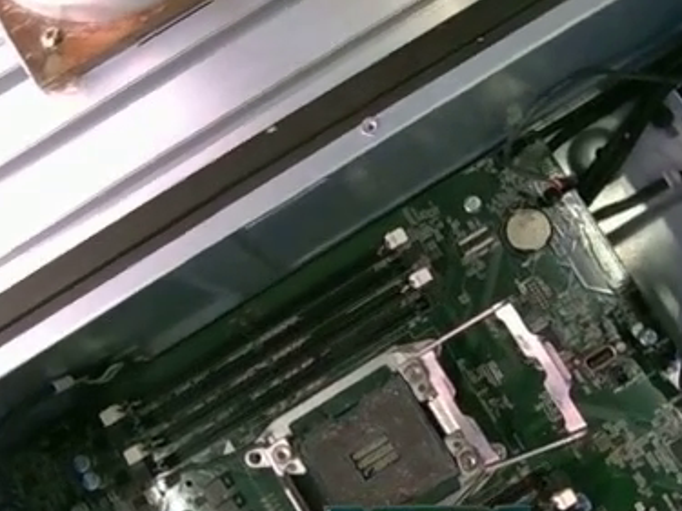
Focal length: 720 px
I'd like the distance from the camera to the point at (128, 350).

About 12.6 inches.

Checking: how far is the cpu cover located at (508, 384) from my camera right now?

About 12.7 inches.

distance from the cpu cover located at (508, 384) to the point at (144, 326)?

About 6.3 inches.

Given 20 inches, is the point at (144, 326) nearer the camera than that?

Yes.

what depth is the point at (204, 308) at

About 12.7 inches.

